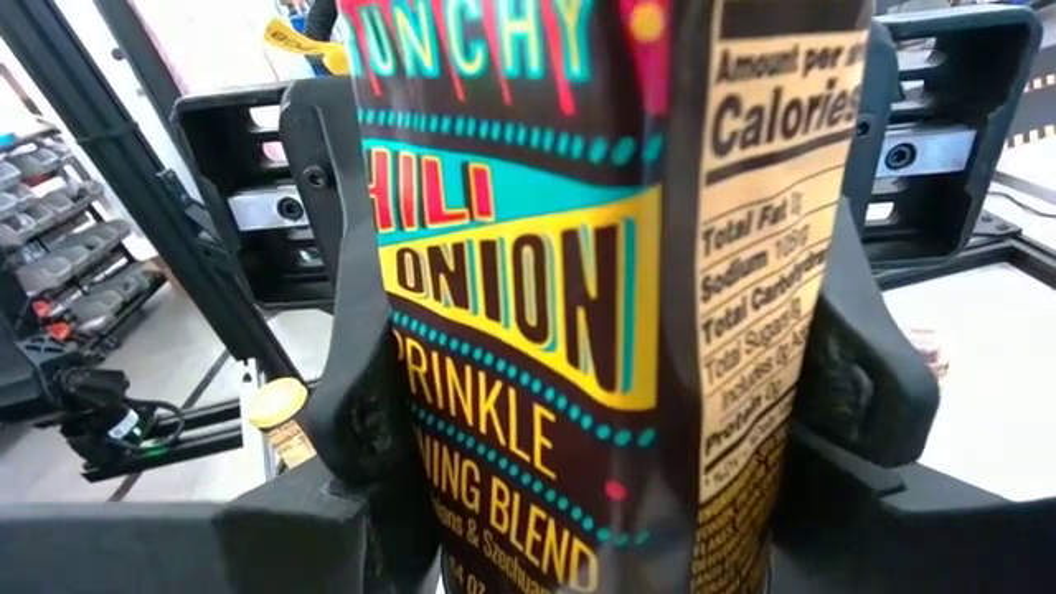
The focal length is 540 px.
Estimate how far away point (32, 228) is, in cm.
249.0
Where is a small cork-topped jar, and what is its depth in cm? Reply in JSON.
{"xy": [281, 398], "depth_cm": 46.0}
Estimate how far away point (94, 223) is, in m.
3.068
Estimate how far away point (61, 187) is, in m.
2.801
